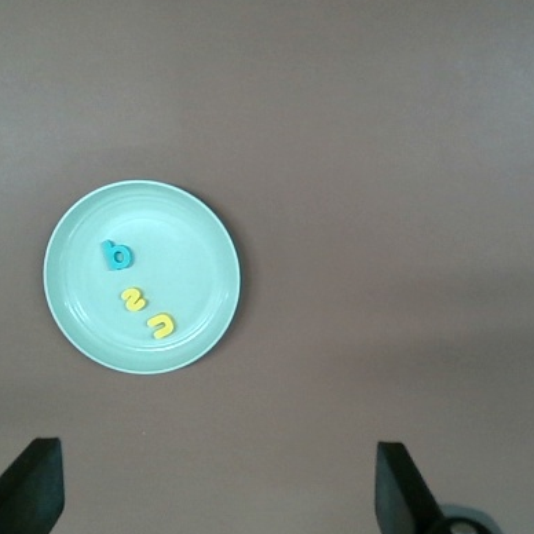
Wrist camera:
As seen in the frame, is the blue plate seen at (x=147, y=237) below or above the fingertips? Above.
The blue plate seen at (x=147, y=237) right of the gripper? No.
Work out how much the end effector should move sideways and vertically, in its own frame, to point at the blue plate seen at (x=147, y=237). Left 100 mm / up 37 mm.
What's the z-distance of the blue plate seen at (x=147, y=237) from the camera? 549 mm.
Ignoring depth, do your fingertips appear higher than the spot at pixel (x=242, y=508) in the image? Yes.
